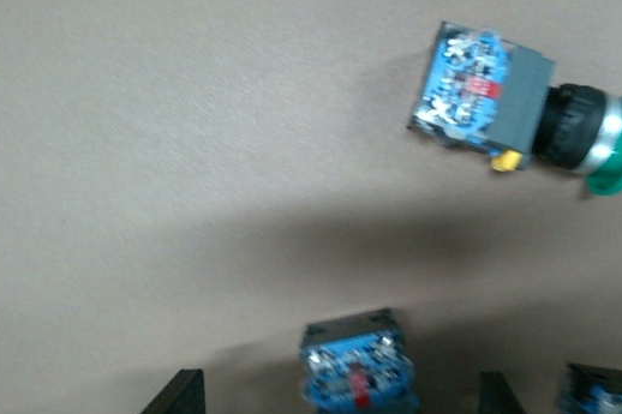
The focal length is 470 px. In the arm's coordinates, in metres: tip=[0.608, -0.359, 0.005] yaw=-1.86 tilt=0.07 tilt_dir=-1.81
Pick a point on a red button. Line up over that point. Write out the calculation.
Red button: at (357, 387)
Spot straight below the gripper: (343, 381)
Gap right in the image ≈ 0.005 m
Gap up in the image ≈ 0.004 m
Image right, in the arm's axes = (cos(yaw), sin(yaw)) = (cos(-1.86), sin(-1.86)) = (-0.285, -0.958)
Image up, in the arm's axes = (-sin(yaw), cos(yaw)) = (0.958, -0.285)
Move = gap right × image right + gap up × image up = 0.005 × (-0.285, -0.958) + 0.004 × (0.958, -0.285) = (0.002, -0.006) m
New position = tip + move = (0.608, -0.359) + (0.002, -0.006) = (0.610, -0.365) m
Length of the move = √(0.002² + (-0.006)²) = 0.006 m
Lined up to begin with (within 0.02 m)? 0.006 < 0.02, so yes
